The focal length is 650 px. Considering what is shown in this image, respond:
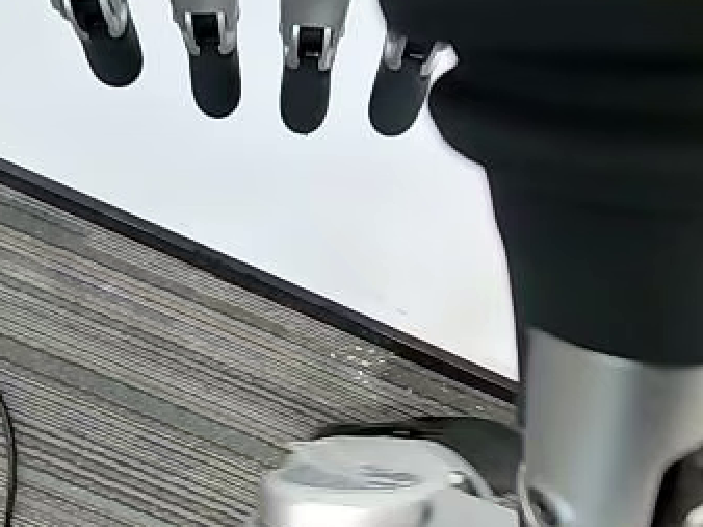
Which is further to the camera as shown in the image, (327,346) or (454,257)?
(327,346)

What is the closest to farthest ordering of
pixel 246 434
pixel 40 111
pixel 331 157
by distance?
pixel 331 157 < pixel 40 111 < pixel 246 434

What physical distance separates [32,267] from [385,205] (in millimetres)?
355

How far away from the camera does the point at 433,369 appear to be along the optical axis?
67.0 centimetres

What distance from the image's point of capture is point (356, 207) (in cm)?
47.9

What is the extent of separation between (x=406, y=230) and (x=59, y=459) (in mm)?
364

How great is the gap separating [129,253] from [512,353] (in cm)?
37.0

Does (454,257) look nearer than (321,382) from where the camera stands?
Yes

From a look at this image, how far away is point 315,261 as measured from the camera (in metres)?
0.569

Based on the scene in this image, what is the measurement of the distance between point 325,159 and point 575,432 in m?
0.381

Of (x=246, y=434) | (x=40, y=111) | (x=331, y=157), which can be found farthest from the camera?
(x=246, y=434)

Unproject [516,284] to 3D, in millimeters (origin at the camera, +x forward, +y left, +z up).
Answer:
(73, -17, -2)

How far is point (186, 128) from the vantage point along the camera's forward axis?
467 mm

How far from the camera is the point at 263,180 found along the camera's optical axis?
0.485m

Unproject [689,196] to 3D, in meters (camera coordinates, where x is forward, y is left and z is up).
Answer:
(0.057, -0.027, 0.005)

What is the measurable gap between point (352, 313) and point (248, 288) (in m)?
0.106

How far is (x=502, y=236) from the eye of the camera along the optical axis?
71 mm

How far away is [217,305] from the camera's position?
633 mm

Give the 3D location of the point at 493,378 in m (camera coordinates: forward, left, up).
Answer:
(0.663, -0.137, -0.112)

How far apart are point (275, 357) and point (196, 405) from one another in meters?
0.090

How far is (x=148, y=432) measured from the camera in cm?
57.8

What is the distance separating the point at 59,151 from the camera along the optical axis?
0.569m

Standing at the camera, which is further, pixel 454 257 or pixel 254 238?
pixel 254 238
